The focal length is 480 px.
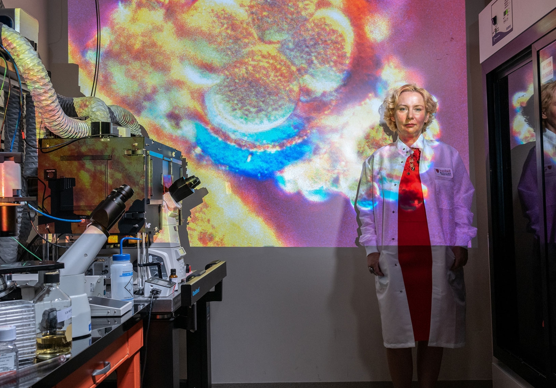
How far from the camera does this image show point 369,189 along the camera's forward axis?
275 centimetres

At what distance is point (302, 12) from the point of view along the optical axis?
9.27 feet

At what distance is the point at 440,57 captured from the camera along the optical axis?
2.83 meters

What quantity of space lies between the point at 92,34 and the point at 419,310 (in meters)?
2.44

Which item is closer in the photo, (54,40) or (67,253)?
(67,253)

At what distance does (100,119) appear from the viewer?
2.15 metres

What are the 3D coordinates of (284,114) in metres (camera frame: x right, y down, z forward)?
(0.03, -0.47, 2.80)

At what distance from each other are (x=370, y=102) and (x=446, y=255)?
95 centimetres

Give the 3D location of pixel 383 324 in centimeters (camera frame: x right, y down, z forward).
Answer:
(56, 70, 263)

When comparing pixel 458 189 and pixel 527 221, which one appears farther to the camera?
pixel 458 189

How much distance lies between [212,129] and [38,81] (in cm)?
118

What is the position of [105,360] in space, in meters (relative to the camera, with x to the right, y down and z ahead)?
(-0.48, 0.46, 1.32)

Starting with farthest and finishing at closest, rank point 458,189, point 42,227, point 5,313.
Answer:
point 458,189 > point 42,227 > point 5,313

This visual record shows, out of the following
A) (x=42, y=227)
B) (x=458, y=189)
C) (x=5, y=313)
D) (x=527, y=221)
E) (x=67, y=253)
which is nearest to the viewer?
(x=5, y=313)

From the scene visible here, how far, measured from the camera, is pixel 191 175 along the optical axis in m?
2.84

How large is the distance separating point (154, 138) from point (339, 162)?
1097 mm

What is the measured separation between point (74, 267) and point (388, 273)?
177 centimetres

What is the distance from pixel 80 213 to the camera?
188 cm

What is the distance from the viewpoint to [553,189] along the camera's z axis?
199cm

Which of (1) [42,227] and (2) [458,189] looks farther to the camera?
(2) [458,189]

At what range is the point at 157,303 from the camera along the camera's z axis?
1603 mm

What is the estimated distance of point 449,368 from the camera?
2821 millimetres

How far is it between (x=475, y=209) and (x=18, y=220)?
7.89ft
